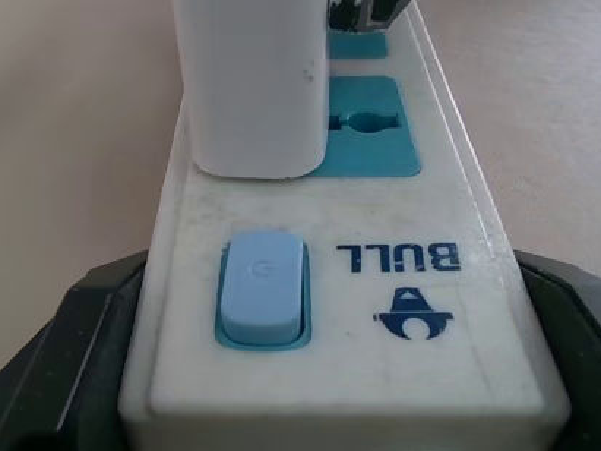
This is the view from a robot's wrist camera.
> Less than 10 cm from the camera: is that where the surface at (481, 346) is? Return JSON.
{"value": true}
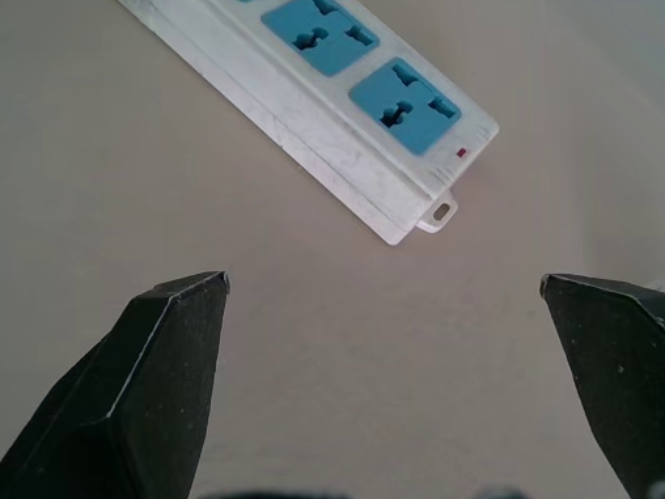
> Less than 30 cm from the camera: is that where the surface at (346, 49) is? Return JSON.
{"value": true}
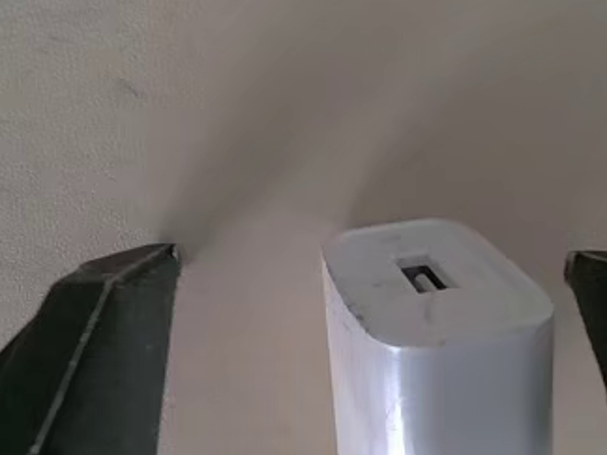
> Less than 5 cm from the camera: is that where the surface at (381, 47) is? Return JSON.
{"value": false}
